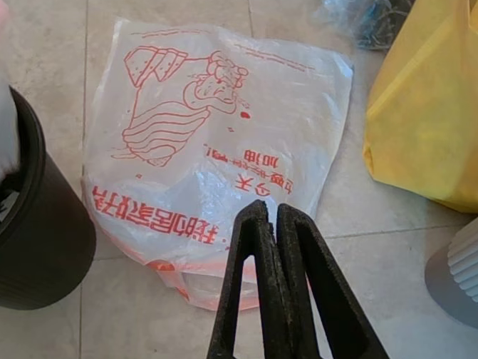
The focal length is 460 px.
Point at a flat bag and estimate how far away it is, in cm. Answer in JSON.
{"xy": [215, 141], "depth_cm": 59.4}
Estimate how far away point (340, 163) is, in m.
0.70
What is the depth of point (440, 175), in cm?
58.2
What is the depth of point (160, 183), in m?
0.56
